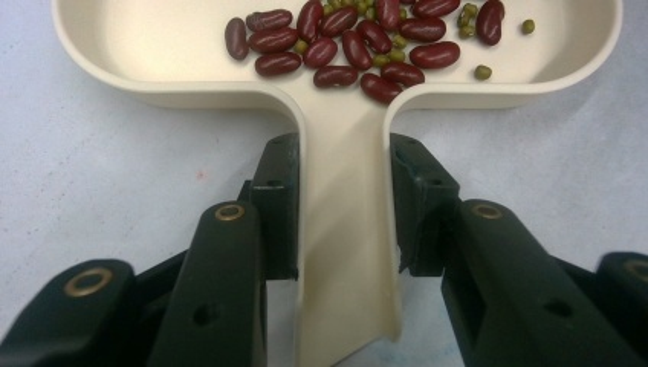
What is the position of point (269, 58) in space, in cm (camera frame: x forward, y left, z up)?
(10.5, 1.7, 4.0)

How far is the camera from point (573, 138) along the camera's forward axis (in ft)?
0.377

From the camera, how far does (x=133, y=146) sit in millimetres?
112

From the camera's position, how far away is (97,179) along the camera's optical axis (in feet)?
0.360

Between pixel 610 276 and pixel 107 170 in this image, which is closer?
pixel 610 276

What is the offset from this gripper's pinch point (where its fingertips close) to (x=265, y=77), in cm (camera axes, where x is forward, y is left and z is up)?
(0.1, 2.4, 3.0)

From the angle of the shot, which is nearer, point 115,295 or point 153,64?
point 115,295

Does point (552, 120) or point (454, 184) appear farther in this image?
point (552, 120)

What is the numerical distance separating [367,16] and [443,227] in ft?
0.256

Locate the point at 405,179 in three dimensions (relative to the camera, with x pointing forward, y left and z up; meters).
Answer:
(0.076, -0.019, 0.001)

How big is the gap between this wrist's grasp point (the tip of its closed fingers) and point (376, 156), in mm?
13

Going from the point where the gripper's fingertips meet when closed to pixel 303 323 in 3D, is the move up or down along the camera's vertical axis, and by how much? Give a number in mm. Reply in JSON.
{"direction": "down", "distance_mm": 43}

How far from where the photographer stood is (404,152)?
8.4cm

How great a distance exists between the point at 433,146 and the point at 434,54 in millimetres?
30

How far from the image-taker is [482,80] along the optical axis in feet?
0.359

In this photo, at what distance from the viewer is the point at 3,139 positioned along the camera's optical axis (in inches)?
4.39

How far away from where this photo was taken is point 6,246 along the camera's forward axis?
0.347 feet

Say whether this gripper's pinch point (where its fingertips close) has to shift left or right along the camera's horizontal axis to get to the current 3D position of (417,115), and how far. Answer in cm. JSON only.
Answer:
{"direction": "right", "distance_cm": 2.6}

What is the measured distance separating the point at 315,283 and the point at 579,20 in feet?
0.394

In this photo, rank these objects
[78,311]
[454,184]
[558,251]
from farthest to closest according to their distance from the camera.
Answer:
[558,251]
[454,184]
[78,311]

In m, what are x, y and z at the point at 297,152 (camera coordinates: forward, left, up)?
(0.087, 0.007, 0.008)

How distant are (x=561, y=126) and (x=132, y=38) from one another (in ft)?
0.492

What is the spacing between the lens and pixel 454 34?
4.48 inches

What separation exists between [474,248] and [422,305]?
2.11 inches

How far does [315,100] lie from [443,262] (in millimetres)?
63

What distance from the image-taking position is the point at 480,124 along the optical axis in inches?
4.54

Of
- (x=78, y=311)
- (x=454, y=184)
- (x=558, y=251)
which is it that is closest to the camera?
(x=78, y=311)
